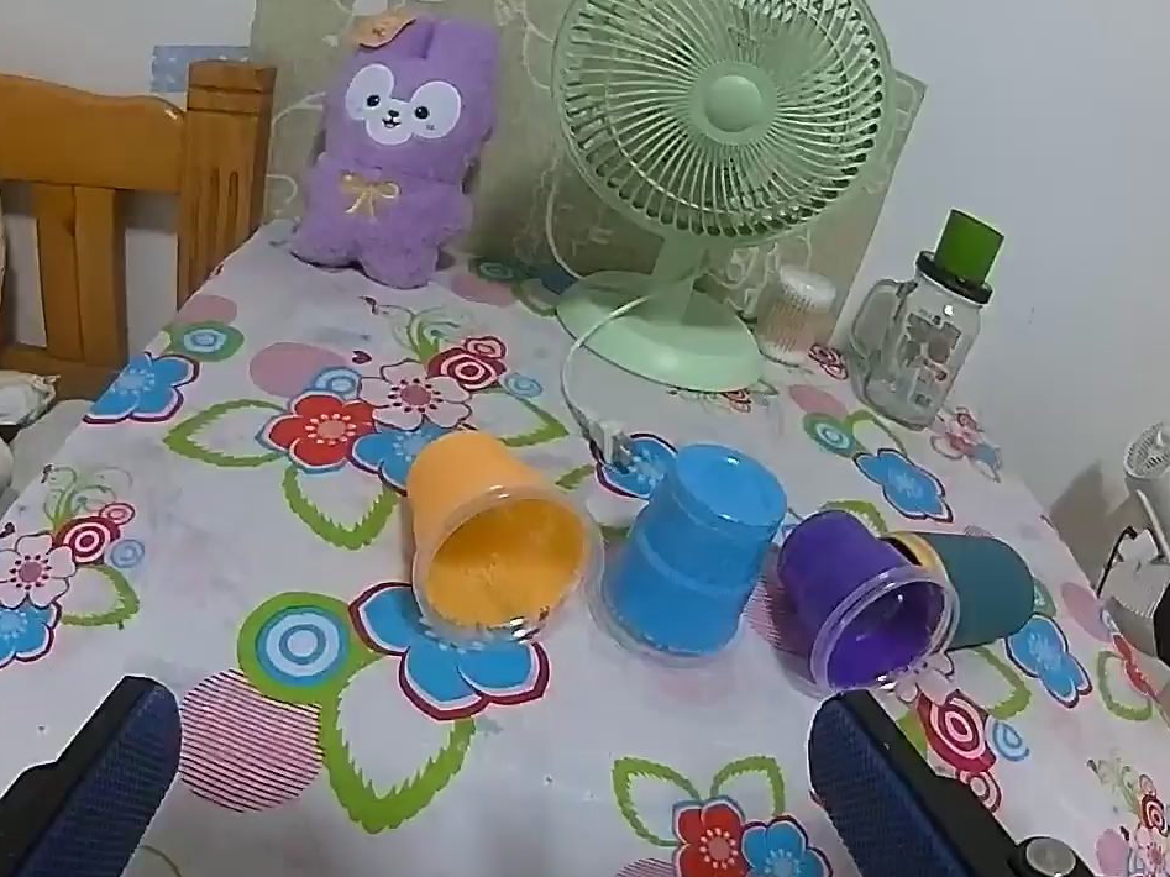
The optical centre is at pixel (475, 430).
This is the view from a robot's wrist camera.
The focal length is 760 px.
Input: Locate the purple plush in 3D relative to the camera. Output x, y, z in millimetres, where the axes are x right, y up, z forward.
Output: (-73, 231, 528)
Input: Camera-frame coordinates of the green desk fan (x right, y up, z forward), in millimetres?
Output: (132, 188, 409)
